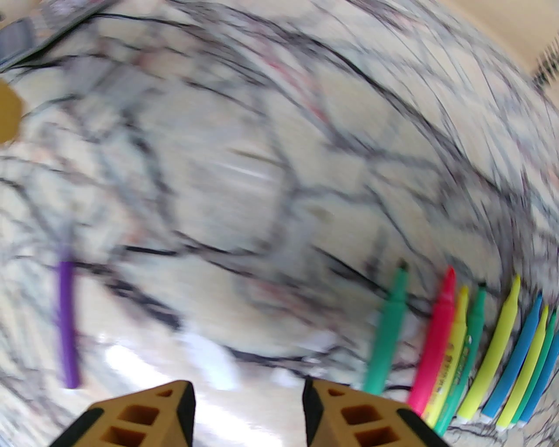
Depth reading at the surface at 444,130? 17.9 cm
I need the actual distance from the surface at 383,73 to the surface at 198,140, not the on-screen one. 15.3 cm
Camera distance of the surface at 383,73? 18.9 cm
Camera-to-surface at 405,232 range? 16.9 cm
If I'm looking through this camera, how far away is the surface at 206,208? 17.7 cm
How far apart are the surface at 206,208 and the surface at 405,232 in real space, point to point? 12.6 cm
